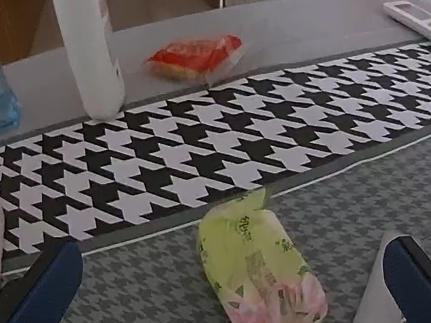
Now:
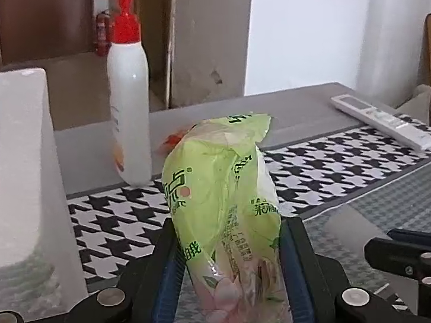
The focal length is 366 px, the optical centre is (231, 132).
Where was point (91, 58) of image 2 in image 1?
out of view
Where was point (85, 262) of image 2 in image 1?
[11, 228]
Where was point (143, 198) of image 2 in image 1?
[104, 137]
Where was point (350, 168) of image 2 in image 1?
[399, 98]
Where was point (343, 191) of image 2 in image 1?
[386, 133]
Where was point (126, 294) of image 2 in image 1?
on the gripper
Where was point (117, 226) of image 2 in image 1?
[60, 177]
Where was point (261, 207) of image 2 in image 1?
moved
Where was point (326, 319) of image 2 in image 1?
on the gripper
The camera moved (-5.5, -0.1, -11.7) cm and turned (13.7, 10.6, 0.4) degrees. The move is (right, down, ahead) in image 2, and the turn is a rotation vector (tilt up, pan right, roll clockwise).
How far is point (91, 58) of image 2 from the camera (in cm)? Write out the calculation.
In image 1: out of view, so can't triangulate
Depth ~ 337.2 cm
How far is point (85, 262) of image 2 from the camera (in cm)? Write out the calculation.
In image 1: (11, 228)
Lens distortion: too large to triangulate
Depth ~ 27.0 cm
